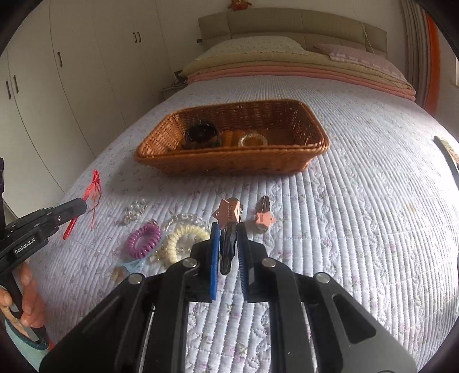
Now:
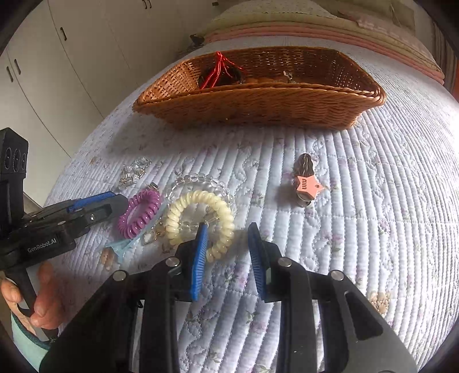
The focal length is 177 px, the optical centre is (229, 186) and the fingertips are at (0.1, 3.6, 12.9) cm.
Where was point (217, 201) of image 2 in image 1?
[202, 232]
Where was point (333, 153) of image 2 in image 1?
[287, 193]
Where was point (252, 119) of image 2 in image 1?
[226, 171]
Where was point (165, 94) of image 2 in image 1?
[158, 146]
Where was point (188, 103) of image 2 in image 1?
[178, 161]
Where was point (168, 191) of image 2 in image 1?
[165, 225]
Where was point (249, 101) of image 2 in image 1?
[223, 160]
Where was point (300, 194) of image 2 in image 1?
[258, 225]
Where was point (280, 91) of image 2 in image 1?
[245, 153]
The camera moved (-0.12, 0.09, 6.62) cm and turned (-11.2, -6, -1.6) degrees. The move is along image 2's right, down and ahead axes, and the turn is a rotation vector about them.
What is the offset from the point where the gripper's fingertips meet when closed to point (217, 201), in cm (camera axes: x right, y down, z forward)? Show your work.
Match in image 1: (202, 232)
Lens distortion: small
Without the rotation = (202, 232) rotated by (11.2, 6, 1.6) degrees = (221, 196)
Parallax in y = 196 − 201 = -5 px, too small to triangulate
Depth ≈ 13.2 cm
Right of the camera = (x − centre x) × depth / focal length = (217 − 229) × 13.2 / 177 = -0.9 cm
Down from the camera = (y − centre y) × depth / focal length = (201 − 186) × 13.2 / 177 = 1.1 cm
Offset = (right, down, depth) − fingertips = (-0.9, 1.1, 13.2) − (0.1, 3.6, 12.9) = (-1.0, -2.5, 0.3) cm
Between the fingers? no
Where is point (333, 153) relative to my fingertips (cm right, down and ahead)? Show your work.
Match in image 1: (287, 193)
Lens distortion: too large to triangulate
Depth ≈ 15.3 cm
Right of the camera ≈ 10.4 cm
Down from the camera ≈ -3.3 cm
Offset = (right, down, depth) − fingertips = (10.4, -3.3, 15.3) − (0.1, 3.6, 12.9) = (10.3, -6.9, 2.4) cm
Between the fingers? no
